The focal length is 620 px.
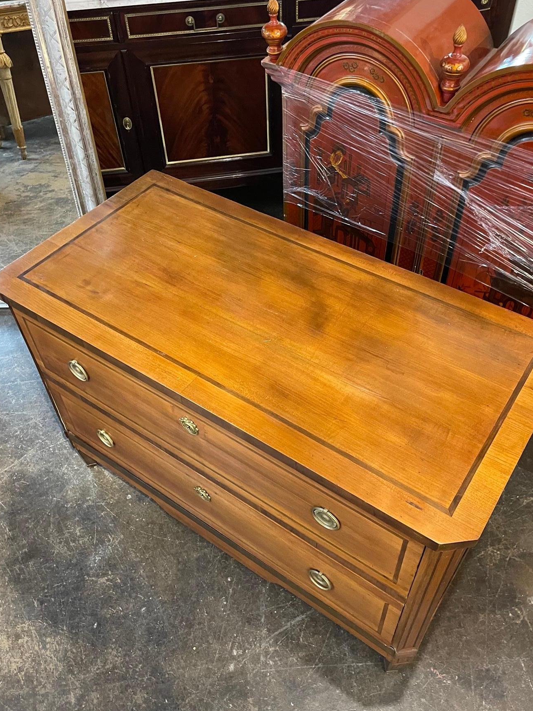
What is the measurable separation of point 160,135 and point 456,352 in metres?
1.63

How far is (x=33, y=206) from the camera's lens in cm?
219

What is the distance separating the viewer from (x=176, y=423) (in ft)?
4.39

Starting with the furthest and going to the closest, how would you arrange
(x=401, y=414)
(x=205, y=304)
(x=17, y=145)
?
(x=17, y=145)
(x=205, y=304)
(x=401, y=414)

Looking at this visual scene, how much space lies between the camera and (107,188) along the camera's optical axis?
2.52 metres

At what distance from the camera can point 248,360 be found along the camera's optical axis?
49.3 inches

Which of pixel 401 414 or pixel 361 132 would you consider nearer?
pixel 401 414

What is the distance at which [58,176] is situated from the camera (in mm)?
2114

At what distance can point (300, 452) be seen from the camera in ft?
3.61

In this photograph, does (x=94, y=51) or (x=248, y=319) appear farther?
(x=94, y=51)

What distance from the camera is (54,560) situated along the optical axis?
1.70 m

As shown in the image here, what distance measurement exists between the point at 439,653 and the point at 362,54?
141 centimetres

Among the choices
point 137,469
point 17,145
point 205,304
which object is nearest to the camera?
point 205,304

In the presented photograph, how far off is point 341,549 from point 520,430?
0.42m

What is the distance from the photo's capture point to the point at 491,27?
2.27 metres

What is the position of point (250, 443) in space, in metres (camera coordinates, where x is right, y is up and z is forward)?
(-0.03, -0.16, 1.16)

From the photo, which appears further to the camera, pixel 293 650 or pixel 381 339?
pixel 293 650

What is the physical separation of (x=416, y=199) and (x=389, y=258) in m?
0.22

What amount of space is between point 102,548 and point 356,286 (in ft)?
3.30

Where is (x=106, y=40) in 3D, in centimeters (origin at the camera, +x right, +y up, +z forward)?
(-55, 108, 210)

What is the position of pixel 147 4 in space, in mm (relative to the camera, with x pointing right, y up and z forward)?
(-397, 1169, 2034)

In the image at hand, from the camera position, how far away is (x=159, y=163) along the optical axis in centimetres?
247

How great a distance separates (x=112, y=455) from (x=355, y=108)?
3.65ft
